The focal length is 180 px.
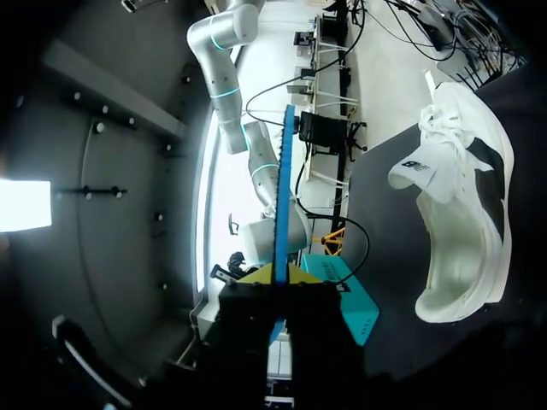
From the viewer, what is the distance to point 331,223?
3.164 metres

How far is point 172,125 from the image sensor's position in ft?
8.078

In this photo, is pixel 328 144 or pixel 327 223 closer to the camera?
pixel 328 144

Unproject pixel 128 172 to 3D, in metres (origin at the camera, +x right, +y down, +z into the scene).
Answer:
(-2.275, -0.443, 2.031)

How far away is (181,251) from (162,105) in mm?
2919

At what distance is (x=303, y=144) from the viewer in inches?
120.93

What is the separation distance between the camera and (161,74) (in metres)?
2.072

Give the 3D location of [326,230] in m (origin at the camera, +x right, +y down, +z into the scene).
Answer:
(0.902, 0.531, 3.175)

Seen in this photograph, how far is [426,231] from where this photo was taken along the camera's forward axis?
0.228 metres

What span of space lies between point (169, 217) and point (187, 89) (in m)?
2.706

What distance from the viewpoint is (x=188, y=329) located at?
3.002 m

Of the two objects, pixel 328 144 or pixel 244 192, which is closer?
pixel 328 144

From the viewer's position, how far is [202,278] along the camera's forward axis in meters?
3.174

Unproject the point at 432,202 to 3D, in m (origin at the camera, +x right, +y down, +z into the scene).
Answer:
(0.157, 0.001, 0.133)

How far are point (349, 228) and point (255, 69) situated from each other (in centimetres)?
381.3

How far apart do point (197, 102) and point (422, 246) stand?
3.890 m

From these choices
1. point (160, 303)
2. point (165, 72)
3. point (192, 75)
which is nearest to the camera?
point (165, 72)

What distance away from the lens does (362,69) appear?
6.583 ft

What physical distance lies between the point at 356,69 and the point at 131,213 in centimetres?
444.6

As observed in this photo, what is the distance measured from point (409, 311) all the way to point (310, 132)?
2.274m

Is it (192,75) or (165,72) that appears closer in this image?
(165,72)

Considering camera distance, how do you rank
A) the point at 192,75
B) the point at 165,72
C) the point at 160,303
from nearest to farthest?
the point at 165,72 < the point at 160,303 < the point at 192,75

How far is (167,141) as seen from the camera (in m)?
2.853
